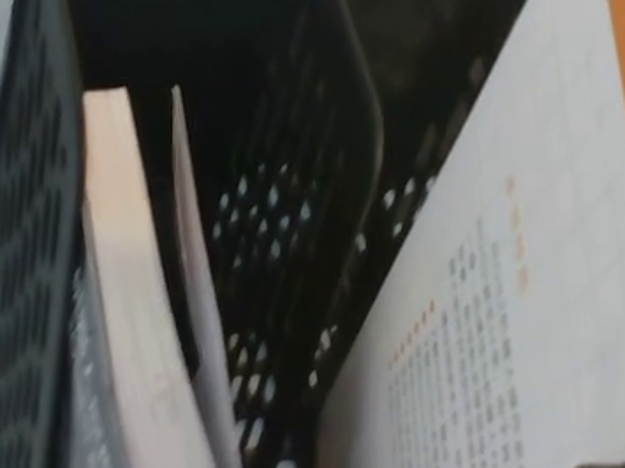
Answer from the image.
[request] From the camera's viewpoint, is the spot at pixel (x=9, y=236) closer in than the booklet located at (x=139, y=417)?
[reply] no
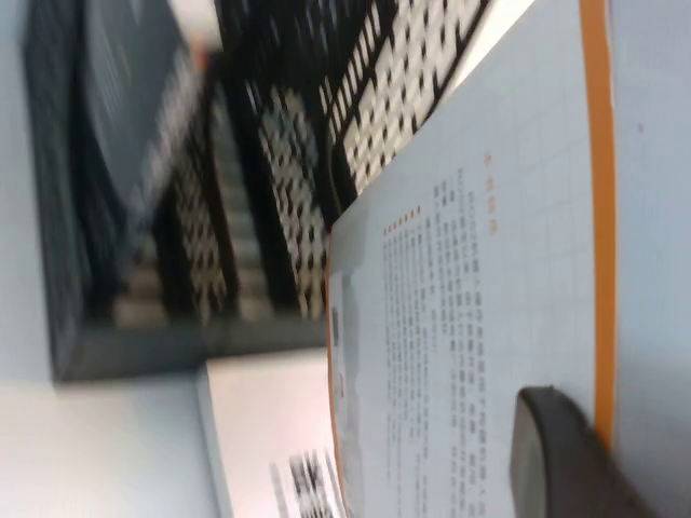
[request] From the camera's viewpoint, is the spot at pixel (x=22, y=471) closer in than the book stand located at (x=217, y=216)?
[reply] yes
